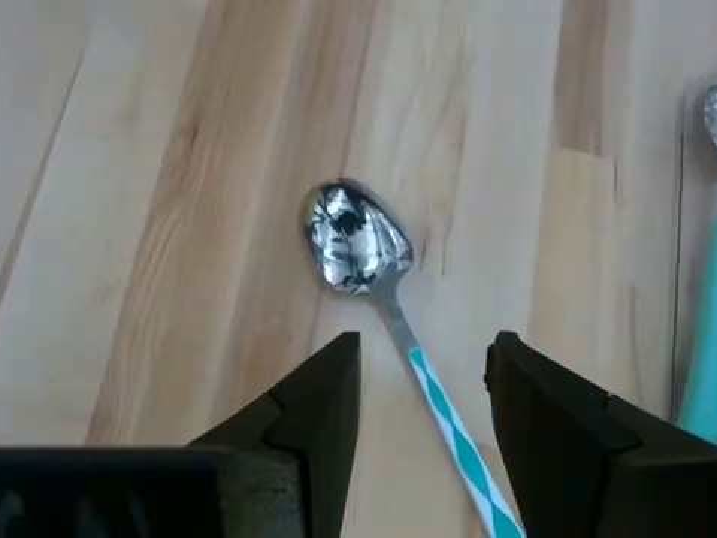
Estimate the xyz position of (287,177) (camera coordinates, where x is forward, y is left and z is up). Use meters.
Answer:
(0.218, 0.031, 0.041)

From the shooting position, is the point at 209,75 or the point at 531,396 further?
the point at 209,75

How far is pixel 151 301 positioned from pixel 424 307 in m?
0.115

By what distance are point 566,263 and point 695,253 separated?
0.072 metres

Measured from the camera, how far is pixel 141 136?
21.2 cm

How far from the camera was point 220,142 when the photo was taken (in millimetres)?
217

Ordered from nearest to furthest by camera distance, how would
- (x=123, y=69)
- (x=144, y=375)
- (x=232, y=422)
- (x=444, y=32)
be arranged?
(x=232, y=422), (x=144, y=375), (x=123, y=69), (x=444, y=32)

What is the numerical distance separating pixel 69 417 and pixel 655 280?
0.878ft

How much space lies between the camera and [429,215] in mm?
224

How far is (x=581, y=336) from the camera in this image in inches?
8.80

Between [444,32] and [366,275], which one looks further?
[444,32]

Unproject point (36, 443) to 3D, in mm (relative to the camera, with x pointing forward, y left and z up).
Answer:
(186, 122, -66)

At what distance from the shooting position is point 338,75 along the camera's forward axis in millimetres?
231

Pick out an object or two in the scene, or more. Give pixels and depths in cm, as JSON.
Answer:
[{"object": "striped handle", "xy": [450, 416], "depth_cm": 19.9}]

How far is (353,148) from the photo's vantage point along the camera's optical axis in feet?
0.738

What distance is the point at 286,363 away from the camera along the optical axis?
0.203 m

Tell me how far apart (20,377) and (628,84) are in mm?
315

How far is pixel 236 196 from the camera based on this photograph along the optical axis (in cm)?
21.3
